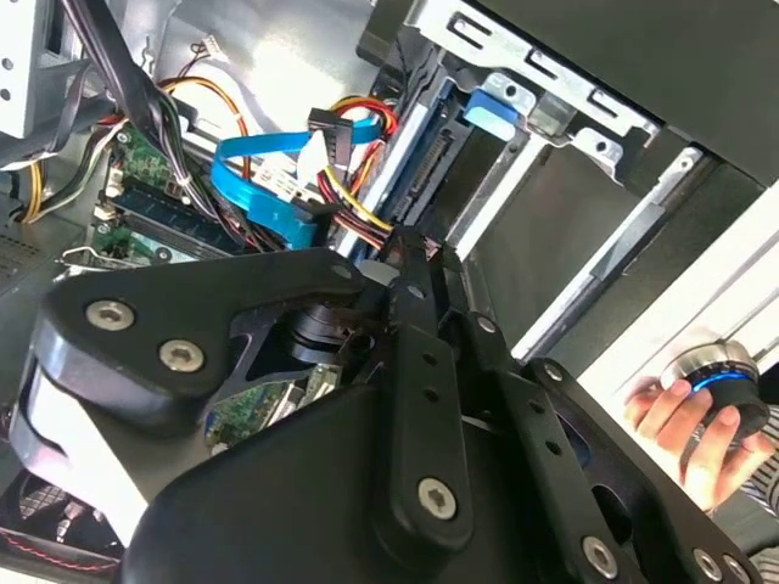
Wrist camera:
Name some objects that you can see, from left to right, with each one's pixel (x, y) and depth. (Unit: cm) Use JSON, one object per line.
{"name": "multicolored wire bundle", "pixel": [32, 211], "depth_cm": 31.6}
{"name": "green circuit board", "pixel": [119, 242], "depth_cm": 34.1}
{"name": "green circuit board", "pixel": [138, 159], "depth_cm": 31.3}
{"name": "black cable bundle", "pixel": [153, 114], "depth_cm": 22.5}
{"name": "green circuit board", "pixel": [235, 419], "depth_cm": 44.0}
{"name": "blue ribbon cable", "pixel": [262, 207], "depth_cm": 14.3}
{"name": "multicolored wire bundle", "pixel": [352, 215], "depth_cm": 16.8}
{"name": "metal drive bracket", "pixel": [455, 26], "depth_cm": 13.2}
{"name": "metal drive bracket", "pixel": [548, 116], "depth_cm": 16.0}

